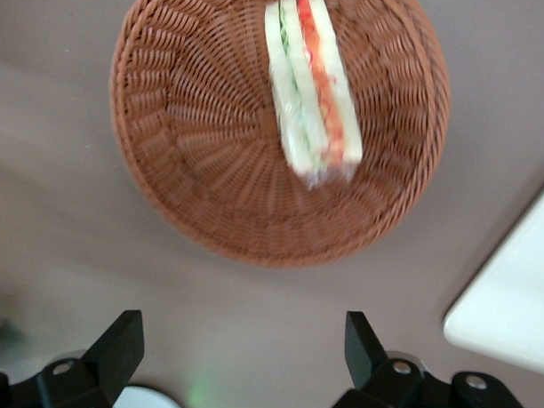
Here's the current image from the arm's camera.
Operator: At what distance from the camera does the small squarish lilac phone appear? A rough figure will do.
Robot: No small squarish lilac phone in view
Operator: How much distance separates the camera from pixel column 60, row 98? A rough figure will do.
Robot: Around 36 centimeters
Operator: Camera-wise, the sandwich or pixel column 449, row 162, which is closer?
Robot: The sandwich
Operator: Please give distance of pixel column 116, row 91 from pixel column 67, row 39. A rough figure will do.
Robot: Around 9 centimeters
Operator: Would you say the round basket located at column 227, row 157 sits under 20 centimeters away from the camera?
Robot: No
